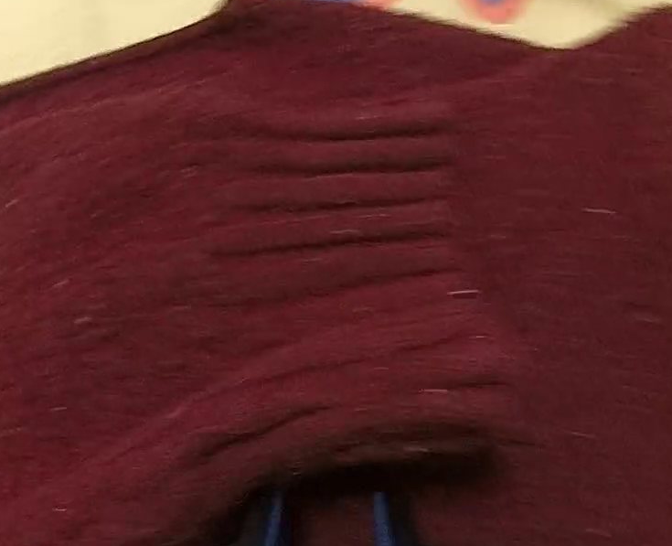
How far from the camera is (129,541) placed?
11.6cm

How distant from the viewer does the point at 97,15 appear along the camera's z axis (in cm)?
23.5

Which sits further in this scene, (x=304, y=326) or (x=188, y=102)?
(x=188, y=102)

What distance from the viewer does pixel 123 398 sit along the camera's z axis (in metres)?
0.133

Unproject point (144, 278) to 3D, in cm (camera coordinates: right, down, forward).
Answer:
(-4.9, 0.1, 14.0)

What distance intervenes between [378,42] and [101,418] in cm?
14.4

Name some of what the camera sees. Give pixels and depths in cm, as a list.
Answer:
- sweater (161, 315): 13.7 cm

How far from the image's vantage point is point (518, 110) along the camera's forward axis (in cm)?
15.2

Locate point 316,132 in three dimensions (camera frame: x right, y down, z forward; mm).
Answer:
(-5, -39, 154)

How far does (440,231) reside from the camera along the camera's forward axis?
0.453 feet

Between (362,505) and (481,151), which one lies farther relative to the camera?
(481,151)

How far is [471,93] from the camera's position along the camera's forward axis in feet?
0.526

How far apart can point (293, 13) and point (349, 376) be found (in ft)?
0.444

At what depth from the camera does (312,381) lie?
12.2cm

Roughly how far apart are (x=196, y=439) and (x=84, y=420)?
3.5 centimetres

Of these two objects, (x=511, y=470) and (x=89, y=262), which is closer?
(x=511, y=470)

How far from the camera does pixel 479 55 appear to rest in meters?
0.172

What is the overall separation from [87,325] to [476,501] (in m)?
0.105
